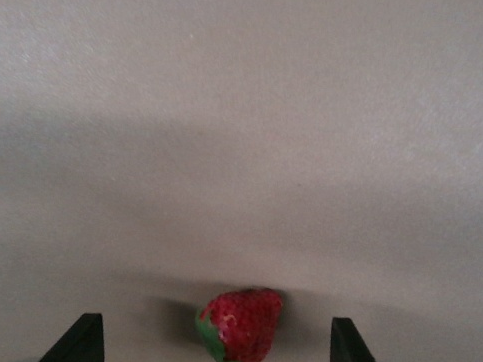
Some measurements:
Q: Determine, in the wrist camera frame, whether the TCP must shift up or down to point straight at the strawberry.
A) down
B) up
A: B) up
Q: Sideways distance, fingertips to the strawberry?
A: 0.9 cm to the right
